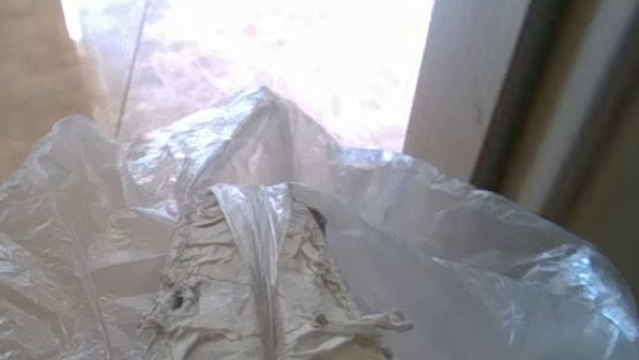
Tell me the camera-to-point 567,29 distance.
It's 34.5 centimetres away.
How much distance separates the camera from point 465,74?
46.7 centimetres or so.
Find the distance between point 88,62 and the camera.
About 125.6 centimetres.
